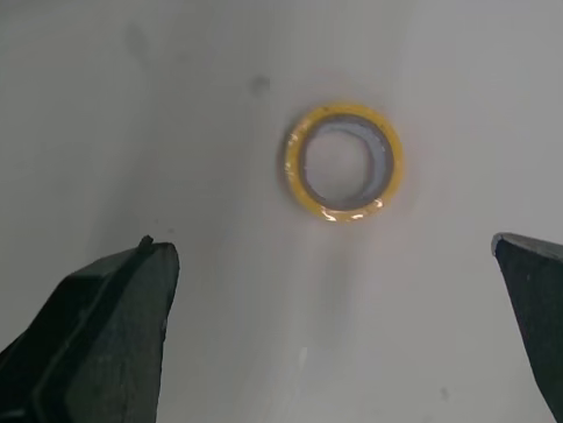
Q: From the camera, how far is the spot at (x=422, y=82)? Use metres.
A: ~0.192 m
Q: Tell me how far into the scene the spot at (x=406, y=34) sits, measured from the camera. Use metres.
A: ~0.191 m
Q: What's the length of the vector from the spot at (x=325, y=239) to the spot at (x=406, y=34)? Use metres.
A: ~0.095 m
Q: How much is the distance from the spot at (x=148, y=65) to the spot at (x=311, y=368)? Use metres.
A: ~0.139 m
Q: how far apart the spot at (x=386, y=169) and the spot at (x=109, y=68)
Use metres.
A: ~0.118 m
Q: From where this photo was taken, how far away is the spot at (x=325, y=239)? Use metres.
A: ~0.189 m
